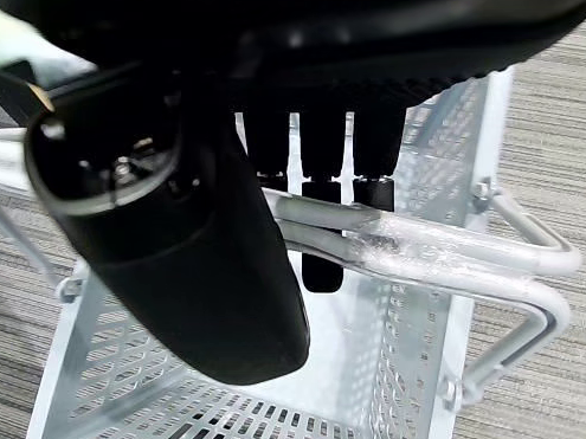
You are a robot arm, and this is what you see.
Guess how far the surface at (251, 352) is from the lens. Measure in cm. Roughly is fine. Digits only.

8

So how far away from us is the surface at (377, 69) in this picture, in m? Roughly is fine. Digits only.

0.06

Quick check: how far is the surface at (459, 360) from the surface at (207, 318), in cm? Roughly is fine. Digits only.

20

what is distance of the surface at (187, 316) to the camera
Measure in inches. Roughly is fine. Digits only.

3

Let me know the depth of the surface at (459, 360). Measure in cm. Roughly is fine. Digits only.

22

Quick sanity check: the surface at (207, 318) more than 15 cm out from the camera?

no

